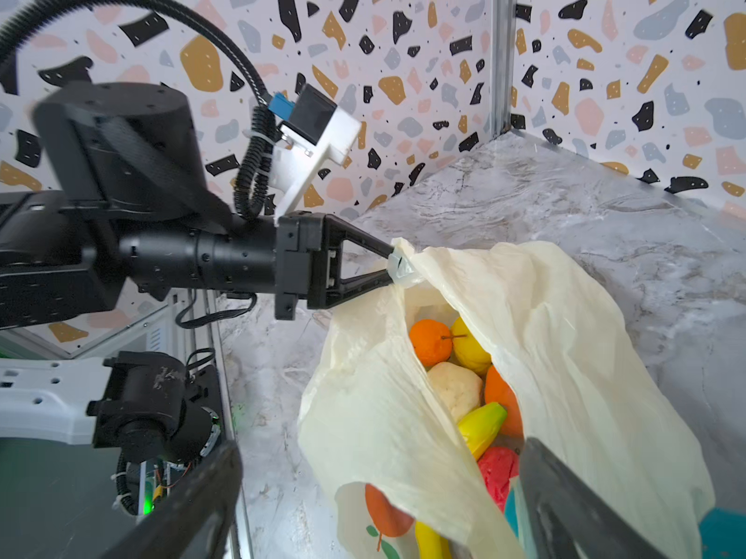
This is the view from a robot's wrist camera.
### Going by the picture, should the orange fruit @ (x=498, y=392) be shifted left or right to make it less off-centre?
left

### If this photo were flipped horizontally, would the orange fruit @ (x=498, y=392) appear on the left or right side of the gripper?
left

